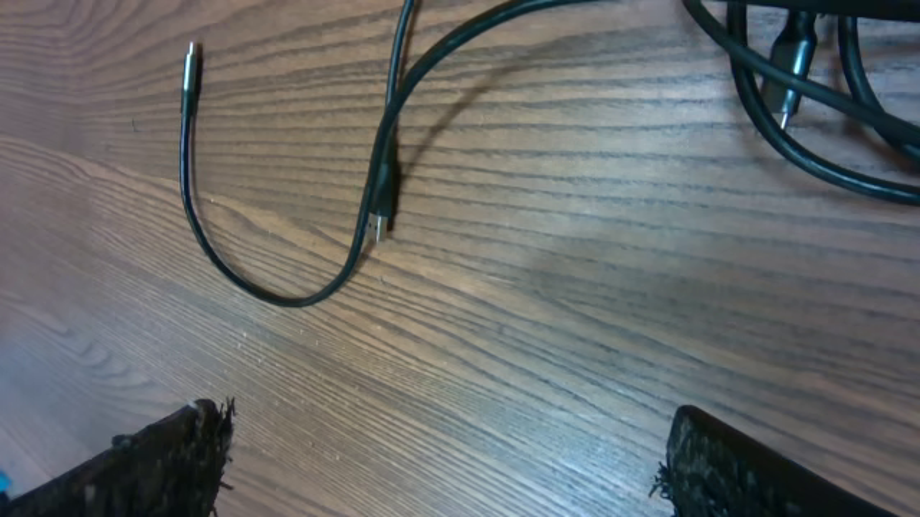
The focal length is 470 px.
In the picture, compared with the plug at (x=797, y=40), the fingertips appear lower.
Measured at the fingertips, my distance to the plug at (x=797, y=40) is 14.7 cm.
